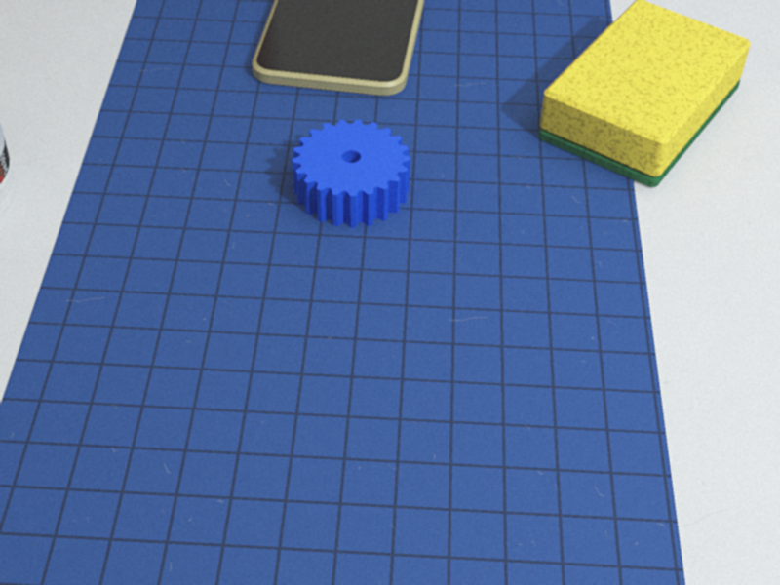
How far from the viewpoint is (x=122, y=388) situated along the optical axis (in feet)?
1.58

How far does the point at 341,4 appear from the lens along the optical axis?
651 mm

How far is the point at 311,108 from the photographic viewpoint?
1.979 ft

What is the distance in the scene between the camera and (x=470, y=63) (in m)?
0.63

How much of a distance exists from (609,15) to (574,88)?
11.2 centimetres

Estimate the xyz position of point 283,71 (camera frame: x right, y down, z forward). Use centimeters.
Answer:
(-5.3, -10.9, 61.0)

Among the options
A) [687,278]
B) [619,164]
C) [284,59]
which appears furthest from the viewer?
[284,59]

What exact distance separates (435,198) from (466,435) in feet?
0.44

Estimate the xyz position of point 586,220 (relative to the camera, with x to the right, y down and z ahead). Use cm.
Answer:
(8.8, -3.2, 55.2)

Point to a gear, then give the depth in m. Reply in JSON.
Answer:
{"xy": [351, 173], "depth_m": 0.543}

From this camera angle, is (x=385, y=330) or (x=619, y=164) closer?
(x=385, y=330)

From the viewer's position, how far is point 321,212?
544 millimetres

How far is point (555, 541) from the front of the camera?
43.8 cm

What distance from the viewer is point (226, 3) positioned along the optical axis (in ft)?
2.18

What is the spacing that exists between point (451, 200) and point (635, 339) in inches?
4.30

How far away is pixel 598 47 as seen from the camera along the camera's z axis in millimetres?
594

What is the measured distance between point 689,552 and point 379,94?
0.28m

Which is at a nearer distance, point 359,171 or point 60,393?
point 60,393
